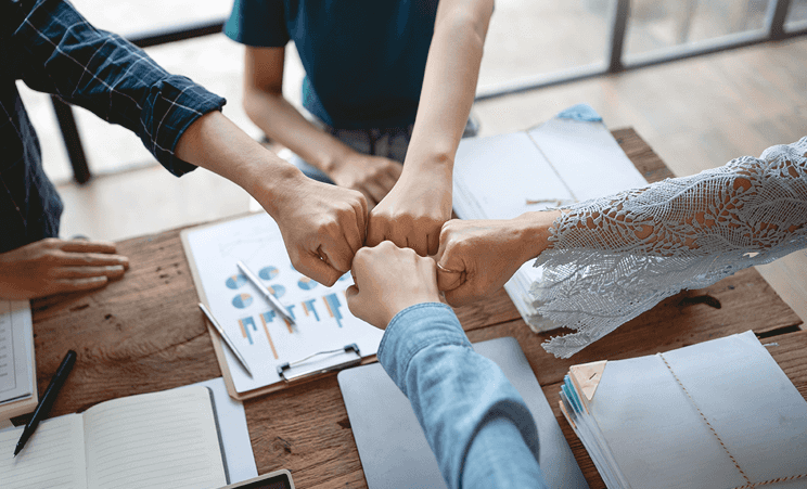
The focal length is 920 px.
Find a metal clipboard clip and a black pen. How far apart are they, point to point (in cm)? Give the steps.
Metal clipboard clip: pixel (321, 368), depth ≈ 108.8 cm
Black pen: pixel (47, 398), depth ≈ 106.2 cm
Gap across the image ≈ 31.6 cm
Depth gap = 108.8 − 106.2 = 2.6 cm
Distance = √(gap across the image² + depth gap²) = √(31.6² + 2.6²) = 31.7 cm
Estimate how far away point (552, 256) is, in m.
1.063
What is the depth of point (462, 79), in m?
1.231
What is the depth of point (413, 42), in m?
1.418
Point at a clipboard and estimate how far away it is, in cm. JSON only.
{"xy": [267, 324], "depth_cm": 114.5}
